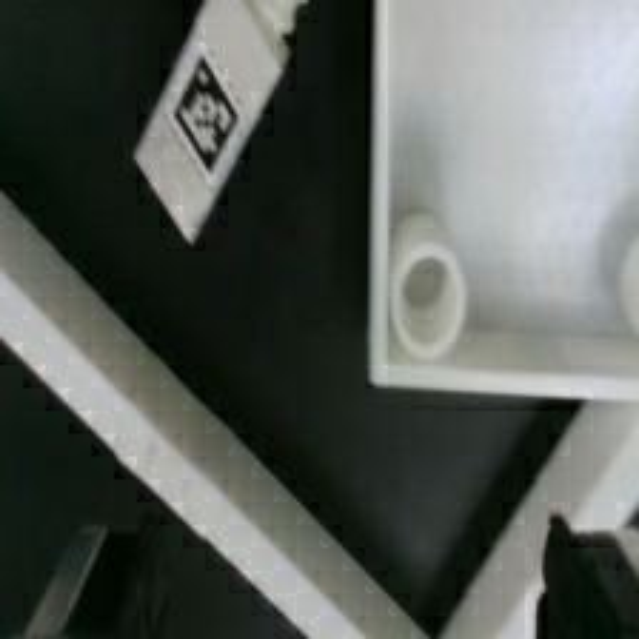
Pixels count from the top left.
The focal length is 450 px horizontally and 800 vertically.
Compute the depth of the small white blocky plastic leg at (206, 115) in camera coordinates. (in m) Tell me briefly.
Estimated at 0.191 meters.
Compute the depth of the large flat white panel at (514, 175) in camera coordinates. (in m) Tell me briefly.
Estimated at 0.213 meters.
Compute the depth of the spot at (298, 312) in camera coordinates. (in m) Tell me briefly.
Estimated at 0.240 meters.
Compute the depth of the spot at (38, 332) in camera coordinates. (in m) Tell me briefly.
Estimated at 0.221 meters.
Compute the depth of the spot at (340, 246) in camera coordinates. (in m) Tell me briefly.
Estimated at 0.231 meters.
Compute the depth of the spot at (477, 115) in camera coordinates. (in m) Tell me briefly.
Estimated at 0.208 meters.
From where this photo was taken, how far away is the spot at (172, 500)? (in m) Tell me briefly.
It's about 0.239 meters away.
